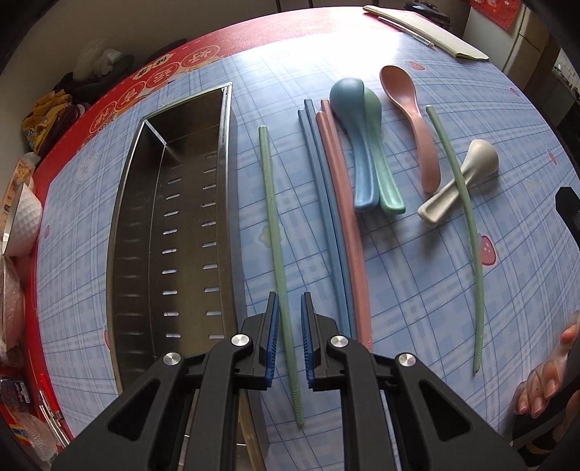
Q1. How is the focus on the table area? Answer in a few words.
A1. Sharp and clear.

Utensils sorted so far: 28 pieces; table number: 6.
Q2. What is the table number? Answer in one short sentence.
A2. The table number is 6.

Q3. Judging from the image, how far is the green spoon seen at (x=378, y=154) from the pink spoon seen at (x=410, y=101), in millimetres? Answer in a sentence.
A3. I'd say 79 millimetres.

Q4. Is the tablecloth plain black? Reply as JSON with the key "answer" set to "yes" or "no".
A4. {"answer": "no"}

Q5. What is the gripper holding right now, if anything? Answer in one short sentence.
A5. The gripper is open and does not appear to be holding anything.

